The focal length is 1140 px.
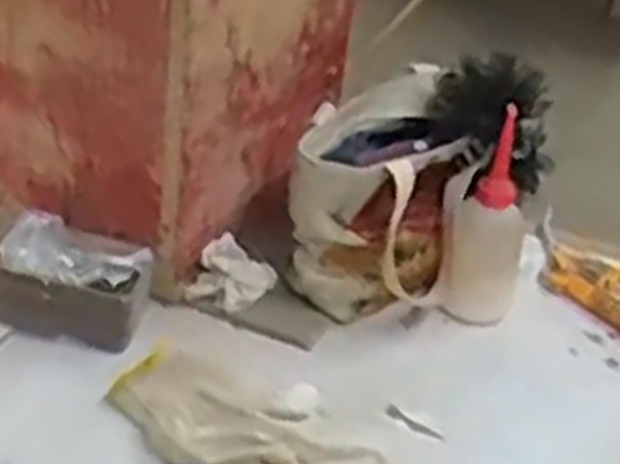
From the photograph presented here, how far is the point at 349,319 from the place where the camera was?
3.044ft

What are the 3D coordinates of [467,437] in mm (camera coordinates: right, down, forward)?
(113, 146, 836)

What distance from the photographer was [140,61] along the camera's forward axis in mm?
844

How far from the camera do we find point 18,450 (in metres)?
0.783

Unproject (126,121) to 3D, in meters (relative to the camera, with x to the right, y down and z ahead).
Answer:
(-0.143, -0.086, 0.876)

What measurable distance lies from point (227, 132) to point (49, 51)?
0.504 ft

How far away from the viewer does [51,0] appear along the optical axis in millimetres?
858

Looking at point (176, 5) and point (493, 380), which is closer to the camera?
point (176, 5)

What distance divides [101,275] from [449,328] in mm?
288

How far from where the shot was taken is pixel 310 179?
85.9 centimetres

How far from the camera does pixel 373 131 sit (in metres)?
0.965

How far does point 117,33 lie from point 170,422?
0.289 meters

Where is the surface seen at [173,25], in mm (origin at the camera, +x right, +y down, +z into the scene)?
(-97, -147, 801)

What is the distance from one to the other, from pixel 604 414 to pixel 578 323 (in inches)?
4.79

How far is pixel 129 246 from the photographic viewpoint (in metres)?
0.889

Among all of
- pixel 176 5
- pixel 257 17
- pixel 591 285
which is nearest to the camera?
pixel 176 5

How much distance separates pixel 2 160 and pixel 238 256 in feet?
0.757

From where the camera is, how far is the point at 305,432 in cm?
80.8

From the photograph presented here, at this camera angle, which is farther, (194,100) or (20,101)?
(20,101)

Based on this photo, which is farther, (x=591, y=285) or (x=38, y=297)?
(x=591, y=285)

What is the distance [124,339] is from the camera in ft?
2.872

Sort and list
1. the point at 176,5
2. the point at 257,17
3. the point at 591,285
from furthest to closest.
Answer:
1. the point at 591,285
2. the point at 257,17
3. the point at 176,5

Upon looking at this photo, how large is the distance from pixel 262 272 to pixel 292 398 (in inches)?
5.11
